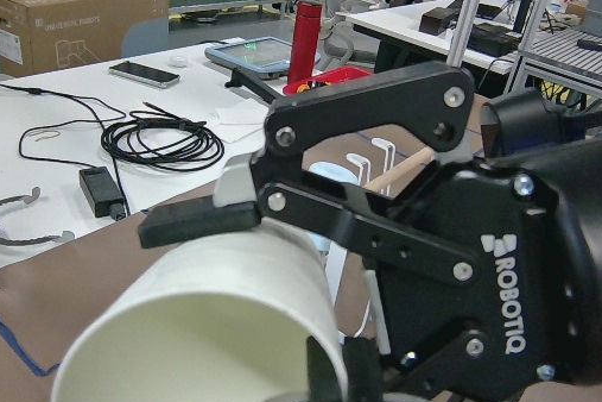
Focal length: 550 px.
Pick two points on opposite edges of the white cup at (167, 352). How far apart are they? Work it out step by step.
True size ≈ 7.7 cm
Opposite edges: (54, 384), (331, 306)
Size in pixels = √((331 − 54)² + (384 − 306)²) = 288 px
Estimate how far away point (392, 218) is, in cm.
17.1
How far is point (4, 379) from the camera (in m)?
0.507
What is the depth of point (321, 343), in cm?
13.8
